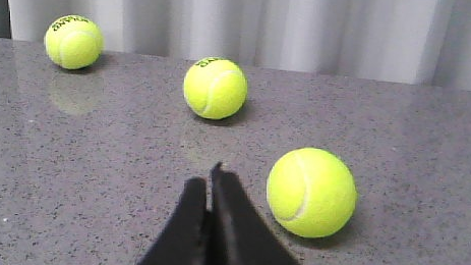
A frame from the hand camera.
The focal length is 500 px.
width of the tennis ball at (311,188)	6.5 centimeters
